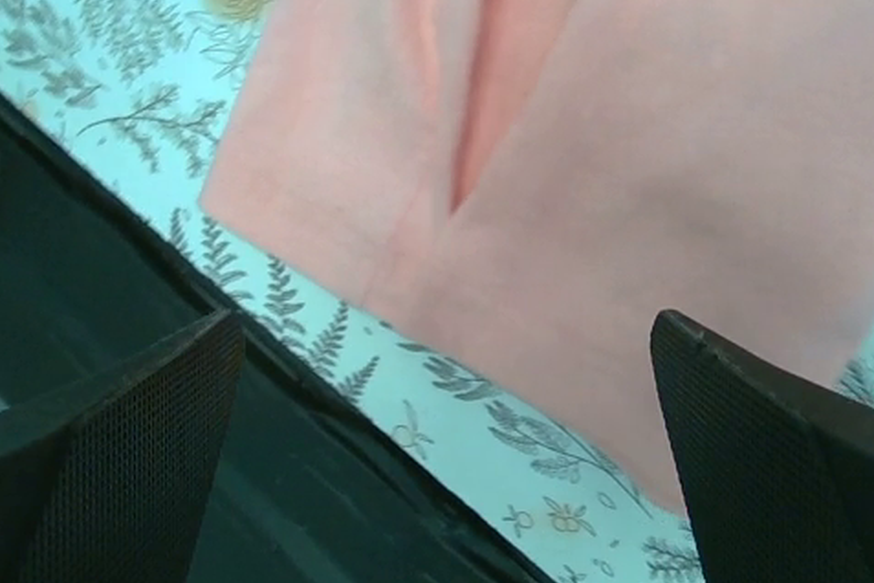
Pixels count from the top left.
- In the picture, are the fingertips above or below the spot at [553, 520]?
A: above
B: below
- A
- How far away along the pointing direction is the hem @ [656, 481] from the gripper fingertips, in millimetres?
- 5 millimeters
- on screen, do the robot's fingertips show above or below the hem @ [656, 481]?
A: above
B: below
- A
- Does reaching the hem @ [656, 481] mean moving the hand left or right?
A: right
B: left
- A
